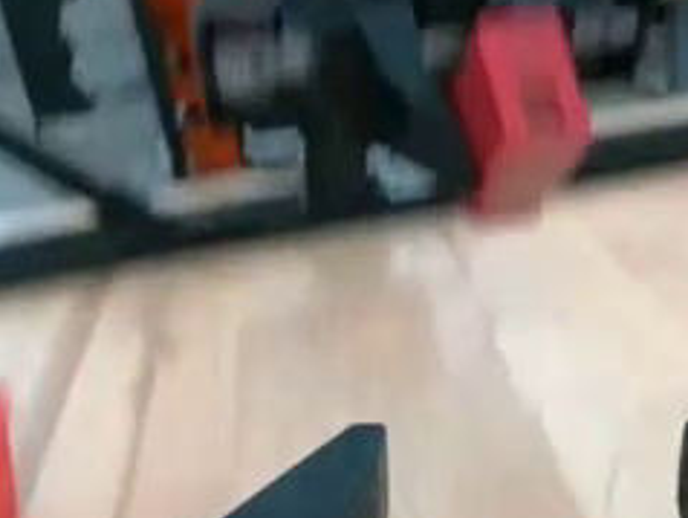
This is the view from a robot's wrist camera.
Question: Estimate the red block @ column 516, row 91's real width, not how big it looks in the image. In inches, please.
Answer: 1.5 in

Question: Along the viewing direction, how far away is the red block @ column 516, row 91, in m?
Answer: 0.282 m

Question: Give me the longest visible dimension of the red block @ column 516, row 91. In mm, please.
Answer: 61 mm

